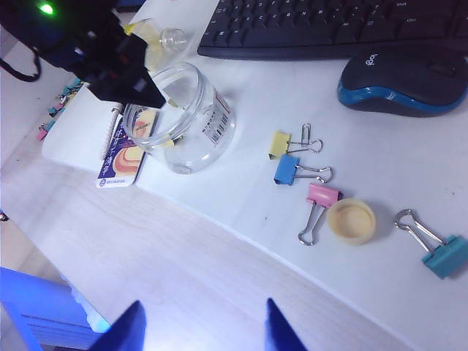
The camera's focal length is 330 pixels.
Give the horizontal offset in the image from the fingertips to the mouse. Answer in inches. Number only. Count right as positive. 5.3
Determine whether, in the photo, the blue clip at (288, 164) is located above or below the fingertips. Above.
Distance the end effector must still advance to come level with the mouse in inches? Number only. 7.4
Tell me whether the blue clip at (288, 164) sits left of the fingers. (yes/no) No.
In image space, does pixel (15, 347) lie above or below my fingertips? Below.
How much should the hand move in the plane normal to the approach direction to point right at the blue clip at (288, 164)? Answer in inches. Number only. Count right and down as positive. (1.9, 2.5)
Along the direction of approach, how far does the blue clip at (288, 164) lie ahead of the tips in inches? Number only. 7.6
